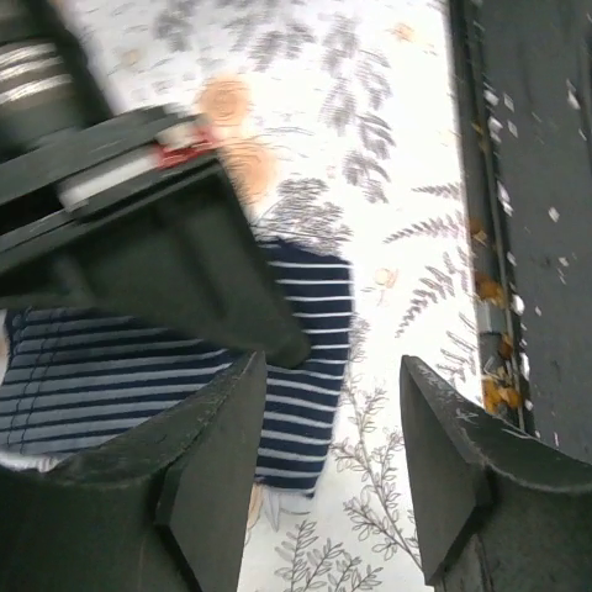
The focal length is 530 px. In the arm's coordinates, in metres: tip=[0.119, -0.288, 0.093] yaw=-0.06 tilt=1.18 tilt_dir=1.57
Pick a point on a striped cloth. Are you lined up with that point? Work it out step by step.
Striped cloth: at (101, 369)
Spot straight below the gripper: (358, 400)
Error right in the image ≈ -0.115 m
Error up in the image ≈ 0.014 m
Image right, in the arm's axes = (cos(yaw), sin(yaw)) = (cos(-0.06), sin(-0.06)) = (0.998, -0.060)
Image up, in the arm's axes = (-sin(yaw), cos(yaw)) = (0.060, 0.998)
Move = error right × image right + error up × image up = -0.115 × (0.998, -0.060) + 0.014 × (0.060, 0.998) = (-0.114, 0.021) m
Target = tip + move = (0.119, -0.288) + (-0.114, 0.021) = (0.005, -0.267) m
Length of the move = √((-0.114)² + 0.021²) = 0.116 m
Lined up (within 0.02 m)? 0.116 ≥ 0.02, so no
